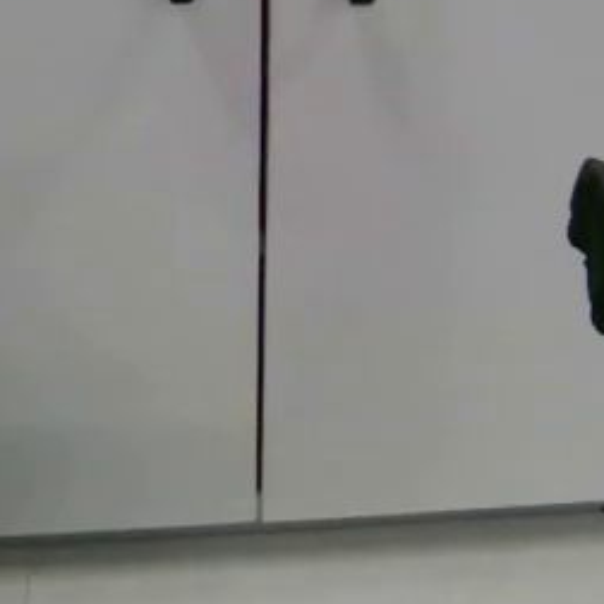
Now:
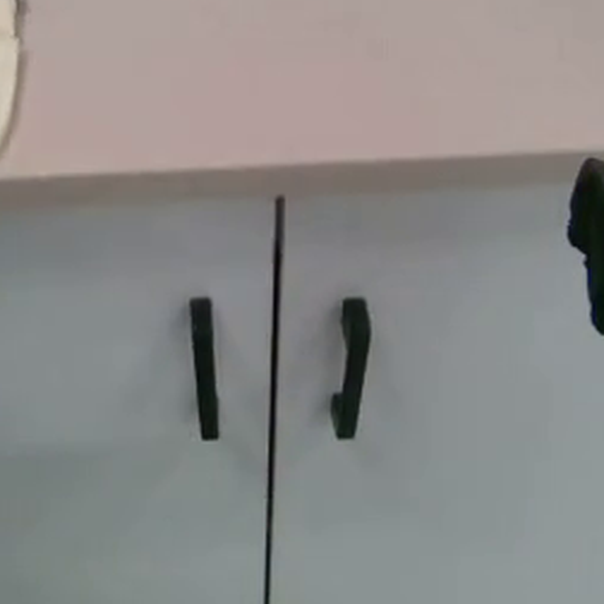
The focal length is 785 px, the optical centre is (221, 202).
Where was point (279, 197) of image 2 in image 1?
out of view
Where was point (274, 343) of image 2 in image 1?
out of view
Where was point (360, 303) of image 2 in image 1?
out of view
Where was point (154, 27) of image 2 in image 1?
out of view
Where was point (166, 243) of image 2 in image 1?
out of view
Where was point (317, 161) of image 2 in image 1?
out of view
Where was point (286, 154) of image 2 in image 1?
out of view
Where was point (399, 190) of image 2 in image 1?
out of view
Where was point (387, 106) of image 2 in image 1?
out of view
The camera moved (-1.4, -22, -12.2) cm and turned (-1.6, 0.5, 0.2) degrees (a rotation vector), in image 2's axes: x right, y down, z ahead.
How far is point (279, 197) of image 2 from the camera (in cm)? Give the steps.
In image 1: out of view, so can't triangulate
Depth ≈ 34.8 cm
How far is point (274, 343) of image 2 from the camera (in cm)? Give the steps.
In image 1: out of view, so can't triangulate
Depth ≈ 42.1 cm
